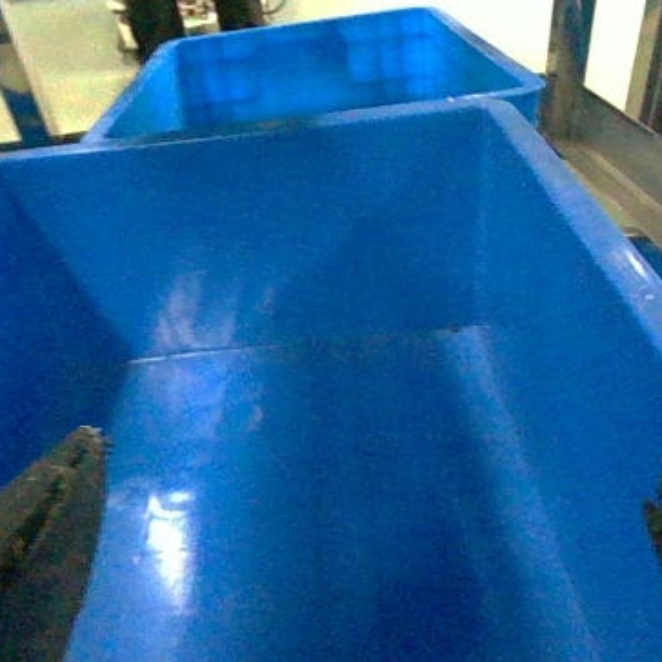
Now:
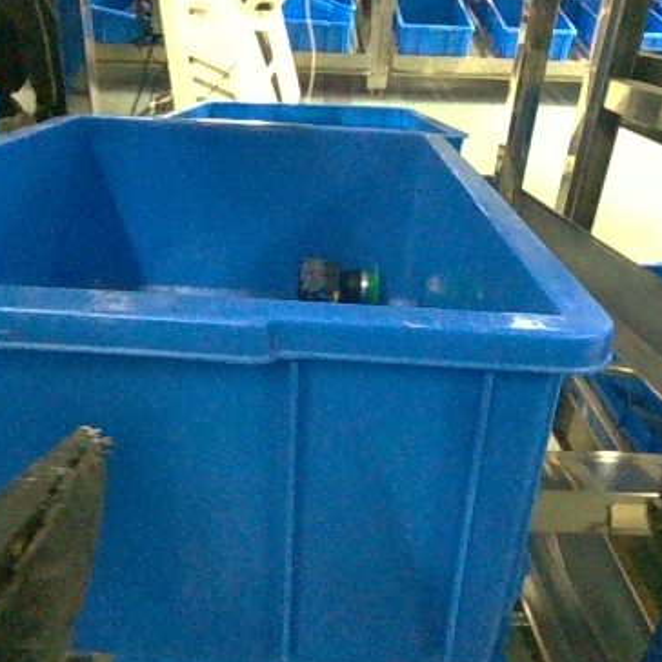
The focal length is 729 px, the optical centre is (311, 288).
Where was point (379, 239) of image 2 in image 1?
[438, 257]
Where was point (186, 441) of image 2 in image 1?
out of view
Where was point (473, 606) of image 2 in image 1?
out of view
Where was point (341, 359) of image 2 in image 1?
out of view
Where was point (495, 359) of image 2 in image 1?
out of view
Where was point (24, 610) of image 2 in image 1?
on the gripper
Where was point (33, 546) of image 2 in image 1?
on the gripper
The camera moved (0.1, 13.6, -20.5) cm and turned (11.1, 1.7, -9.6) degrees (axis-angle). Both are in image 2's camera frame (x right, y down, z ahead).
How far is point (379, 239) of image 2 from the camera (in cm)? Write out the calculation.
In image 1: (438, 257)
Lens distortion: small
With the camera's turn undone = (438, 257) rotated by (-11.1, -1.7, 9.6) degrees = (409, 418)
Parallax in y = 418 - 239 = 179 px
Pixels from centre = 418 - 288 = 130 px
Depth = (focal length × move down - pixels from centre × move ahead) / parallax = (729 × 13.6 - 130 × (-20.5)) / 179 = (9914.4 - (-2665)) / 179 = 12579.4 / 179 = 70.3 cm
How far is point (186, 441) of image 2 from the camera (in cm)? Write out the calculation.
In image 1: out of view, so can't triangulate
Estimated depth ≈ 26.2 cm
